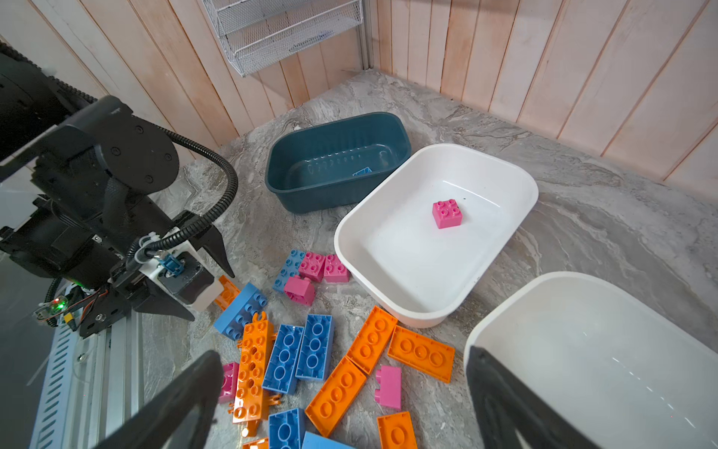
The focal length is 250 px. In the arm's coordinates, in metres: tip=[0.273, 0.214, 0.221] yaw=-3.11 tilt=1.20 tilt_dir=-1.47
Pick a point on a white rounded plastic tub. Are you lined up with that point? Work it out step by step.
White rounded plastic tub: at (417, 265)
Where the gripper would land if lowered straight down: (379, 418)
Gap right in the picture ≈ 0.068 m
Gap up in the picture ≈ 0.154 m
Picture right, in the arm's axes = (cos(yaw), sin(yaw)) = (cos(-3.11), sin(-3.11)) = (-1.000, -0.032)
Picture up, in the arm's axes = (-sin(yaw), cos(yaw)) = (0.032, -1.000)
Move = gap right * picture right + gap up * picture up = 0.068 * (-1.000, -0.032) + 0.154 * (0.032, -1.000) = (-0.063, -0.156) m
New position = tip + move = (0.273, 0.214) + (-0.063, -0.156) = (0.210, 0.058) m
Length of the move = sqrt((-0.063)^2 + (-0.156)^2) = 0.168 m
Lined up (within 0.02 m)? 0.168 >= 0.02, so no
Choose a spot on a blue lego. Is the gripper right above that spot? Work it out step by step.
Blue lego: at (315, 353)
Where the gripper would land if lowered straight down: (379, 418)
Gap right in the picture ≈ -0.065 m
Gap up in the picture ≈ 0.057 m
Picture right, in the arm's axes = (cos(yaw), sin(yaw)) = (cos(-3.11), sin(-3.11)) = (-1.000, -0.032)
Picture up, in the arm's axes = (-sin(yaw), cos(yaw)) = (0.032, -1.000)
Move = gap right * picture right + gap up * picture up = -0.065 * (-1.000, -0.032) + 0.057 * (0.032, -1.000) = (0.067, -0.055) m
New position = tip + move = (0.273, 0.214) + (0.067, -0.055) = (0.340, 0.159) m
Length of the move = sqrt(0.067^2 + (-0.055)^2) = 0.087 m
Lined up (within 0.02 m)? 0.087 >= 0.02, so no
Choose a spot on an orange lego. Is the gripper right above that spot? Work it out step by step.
Orange lego: at (415, 350)
Where the gripper would land if lowered straight down: (379, 418)
Gap right in the picture ≈ 0.045 m
Gap up in the picture ≈ 0.054 m
Picture right, in the arm's axes = (cos(yaw), sin(yaw)) = (cos(-3.11), sin(-3.11)) = (-1.000, -0.032)
Picture up, in the arm's axes = (-sin(yaw), cos(yaw)) = (0.032, -1.000)
Move = gap right * picture right + gap up * picture up = 0.045 * (-1.000, -0.032) + 0.054 * (0.032, -1.000) = (-0.043, -0.055) m
New position = tip + move = (0.273, 0.214) + (-0.043, -0.055) = (0.230, 0.159) m
Length of the move = sqrt((-0.043)^2 + (-0.055)^2) = 0.070 m
Lined up (within 0.02 m)? 0.070 >= 0.02, so no
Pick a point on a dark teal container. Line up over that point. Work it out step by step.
Dark teal container: at (330, 162)
Where the gripper would land if lowered straight down: (379, 418)
Gap right in the picture ≈ -0.056 m
Gap up in the picture ≈ 0.392 m
Picture right, in the arm's axes = (cos(yaw), sin(yaw)) = (cos(-3.11), sin(-3.11)) = (-1.000, -0.032)
Picture up, in the arm's axes = (-sin(yaw), cos(yaw)) = (0.032, -1.000)
Move = gap right * picture right + gap up * picture up = -0.056 * (-1.000, -0.032) + 0.392 * (0.032, -1.000) = (0.069, -0.390) m
New position = tip + move = (0.273, 0.214) + (0.069, -0.390) = (0.342, -0.176) m
Length of the move = sqrt(0.069^2 + (-0.390)^2) = 0.396 m
Already lined up (within 0.02 m)? 0.396 >= 0.02, so no
